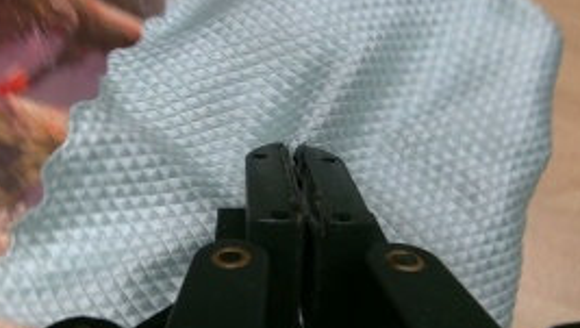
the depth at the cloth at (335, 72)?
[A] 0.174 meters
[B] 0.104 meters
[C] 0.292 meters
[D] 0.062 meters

B

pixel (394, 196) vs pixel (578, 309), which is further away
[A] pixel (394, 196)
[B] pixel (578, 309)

B

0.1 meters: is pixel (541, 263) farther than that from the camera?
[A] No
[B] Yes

B

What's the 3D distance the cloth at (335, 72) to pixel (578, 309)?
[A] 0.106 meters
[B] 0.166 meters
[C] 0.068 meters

A

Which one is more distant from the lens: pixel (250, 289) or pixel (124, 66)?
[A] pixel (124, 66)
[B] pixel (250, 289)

A

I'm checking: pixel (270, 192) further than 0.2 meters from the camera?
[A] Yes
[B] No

B

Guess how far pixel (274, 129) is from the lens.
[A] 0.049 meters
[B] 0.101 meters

B

